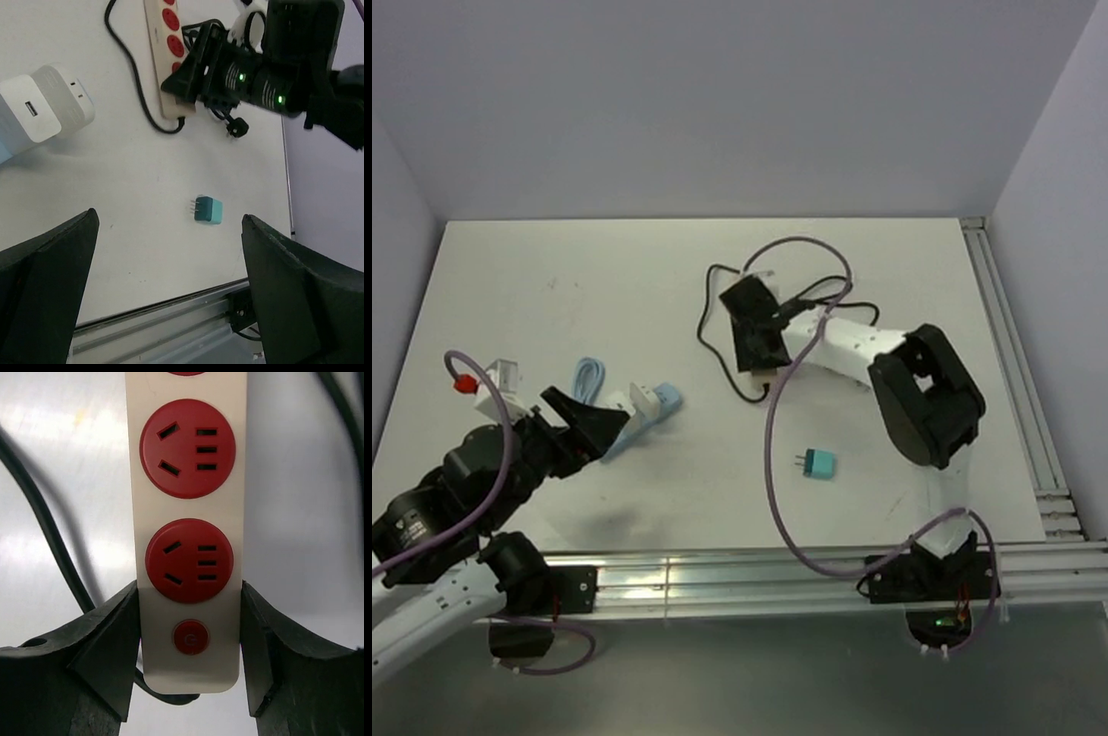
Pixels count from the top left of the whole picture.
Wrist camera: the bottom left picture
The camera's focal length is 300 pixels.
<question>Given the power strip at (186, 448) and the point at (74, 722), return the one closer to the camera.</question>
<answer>point at (74, 722)</answer>
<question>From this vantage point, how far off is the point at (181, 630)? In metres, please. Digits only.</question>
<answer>0.129</answer>
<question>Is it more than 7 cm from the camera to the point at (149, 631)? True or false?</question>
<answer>True</answer>
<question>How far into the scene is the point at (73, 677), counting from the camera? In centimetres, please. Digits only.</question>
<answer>6.7</answer>
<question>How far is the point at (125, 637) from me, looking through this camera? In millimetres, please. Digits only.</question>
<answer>107</answer>
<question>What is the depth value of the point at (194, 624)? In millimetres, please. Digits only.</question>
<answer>127</answer>
